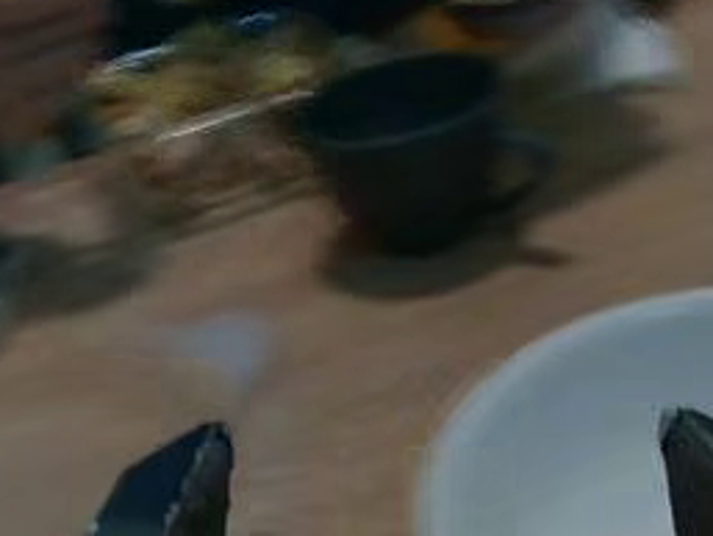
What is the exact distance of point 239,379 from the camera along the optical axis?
0.441 metres

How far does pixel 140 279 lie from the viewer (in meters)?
0.534

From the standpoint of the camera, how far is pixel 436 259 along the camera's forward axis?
487mm

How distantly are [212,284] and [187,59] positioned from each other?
17.4 centimetres

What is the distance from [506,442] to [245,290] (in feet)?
0.721

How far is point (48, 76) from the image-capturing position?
496 millimetres

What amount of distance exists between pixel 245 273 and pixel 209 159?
85mm

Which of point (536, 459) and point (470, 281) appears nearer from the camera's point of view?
point (536, 459)

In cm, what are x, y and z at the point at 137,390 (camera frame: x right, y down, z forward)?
(-8.9, 4.9, 45.2)

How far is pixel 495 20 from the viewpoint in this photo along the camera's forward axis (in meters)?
0.538

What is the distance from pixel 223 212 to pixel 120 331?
104mm

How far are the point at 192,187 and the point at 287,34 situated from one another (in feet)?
0.361

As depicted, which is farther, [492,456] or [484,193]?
[484,193]

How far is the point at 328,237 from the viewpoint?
527 millimetres

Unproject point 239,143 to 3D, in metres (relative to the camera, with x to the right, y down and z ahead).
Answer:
(-0.059, -0.063, 0.569)

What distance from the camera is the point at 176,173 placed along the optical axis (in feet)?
1.888

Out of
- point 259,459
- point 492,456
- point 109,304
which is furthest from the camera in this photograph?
point 109,304

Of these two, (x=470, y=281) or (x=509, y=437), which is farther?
(x=470, y=281)

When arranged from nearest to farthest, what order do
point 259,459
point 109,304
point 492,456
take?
point 492,456, point 259,459, point 109,304

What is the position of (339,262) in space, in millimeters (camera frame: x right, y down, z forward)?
(-8, -2, 504)

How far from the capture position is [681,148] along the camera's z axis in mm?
521

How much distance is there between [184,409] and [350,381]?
0.217 feet

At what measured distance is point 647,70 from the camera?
1.912 feet
